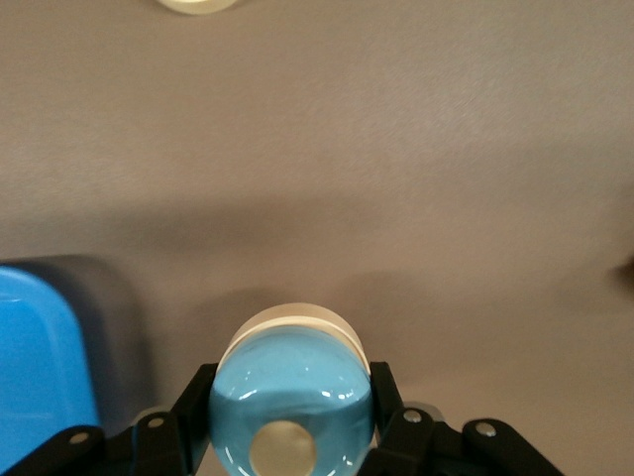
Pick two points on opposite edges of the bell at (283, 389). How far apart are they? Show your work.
True size ≈ 5.3 cm
Edges: (211, 389), (370, 389)
Size in the image = 370 - 211 = 159 px
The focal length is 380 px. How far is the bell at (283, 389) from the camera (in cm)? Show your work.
Depth = focal length * true size / size in the image = 380 * 5.3 / 159 = 12.7 cm
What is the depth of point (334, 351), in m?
0.128
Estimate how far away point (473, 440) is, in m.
0.100
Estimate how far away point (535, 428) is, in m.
0.222
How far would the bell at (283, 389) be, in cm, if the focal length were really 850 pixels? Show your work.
Depth = focal length * true size / size in the image = 850 * 5.3 / 159 = 28.3 cm
